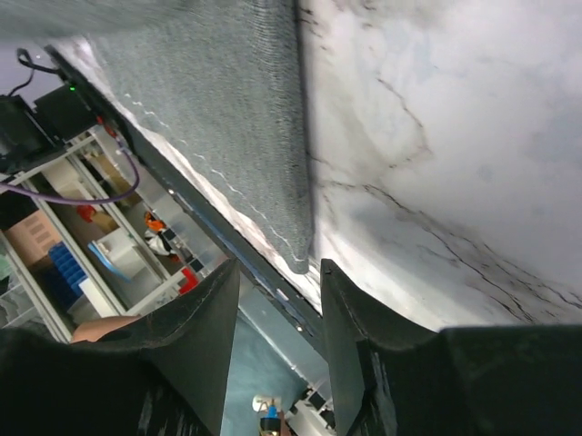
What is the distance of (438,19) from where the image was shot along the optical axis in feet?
0.225

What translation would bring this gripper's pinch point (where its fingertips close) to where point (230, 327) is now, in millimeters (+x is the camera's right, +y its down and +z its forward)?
(-15, 17, -27)

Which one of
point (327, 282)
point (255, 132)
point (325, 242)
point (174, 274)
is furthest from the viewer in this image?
point (174, 274)

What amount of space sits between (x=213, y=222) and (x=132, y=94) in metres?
0.171

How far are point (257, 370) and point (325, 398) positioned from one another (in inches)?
11.58

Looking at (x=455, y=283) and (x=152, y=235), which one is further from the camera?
(x=152, y=235)

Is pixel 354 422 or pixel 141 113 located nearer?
pixel 354 422

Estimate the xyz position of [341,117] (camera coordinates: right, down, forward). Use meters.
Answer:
(0.015, -0.032, 0.111)

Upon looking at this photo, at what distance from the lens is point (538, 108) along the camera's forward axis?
2.57 inches

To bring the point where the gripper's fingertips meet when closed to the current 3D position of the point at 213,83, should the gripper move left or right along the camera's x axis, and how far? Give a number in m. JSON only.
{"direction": "left", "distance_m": 0.030}

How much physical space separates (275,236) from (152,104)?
141mm

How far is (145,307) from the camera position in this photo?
6.790 feet

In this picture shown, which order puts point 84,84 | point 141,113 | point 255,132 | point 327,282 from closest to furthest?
1. point 327,282
2. point 255,132
3. point 141,113
4. point 84,84

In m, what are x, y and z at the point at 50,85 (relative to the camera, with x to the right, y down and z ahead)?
(-0.369, -0.204, 0.535)

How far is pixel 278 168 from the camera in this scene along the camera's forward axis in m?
0.155

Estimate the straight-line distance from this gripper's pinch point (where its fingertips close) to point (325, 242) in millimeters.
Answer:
46

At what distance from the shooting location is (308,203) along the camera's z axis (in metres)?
0.167

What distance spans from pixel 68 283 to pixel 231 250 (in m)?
2.330

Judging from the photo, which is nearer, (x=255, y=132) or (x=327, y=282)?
(x=327, y=282)

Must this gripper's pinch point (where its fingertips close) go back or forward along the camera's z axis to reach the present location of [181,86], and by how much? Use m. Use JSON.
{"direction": "forward", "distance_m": 0.046}

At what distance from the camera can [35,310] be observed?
6.858 ft

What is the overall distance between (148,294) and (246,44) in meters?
2.206

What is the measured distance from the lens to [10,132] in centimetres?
42.8

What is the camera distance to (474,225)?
0.097 m

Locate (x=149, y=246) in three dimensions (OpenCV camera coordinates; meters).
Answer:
(-0.903, 0.168, 2.233)

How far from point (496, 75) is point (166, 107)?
0.220 meters

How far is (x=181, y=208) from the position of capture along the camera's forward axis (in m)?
0.525
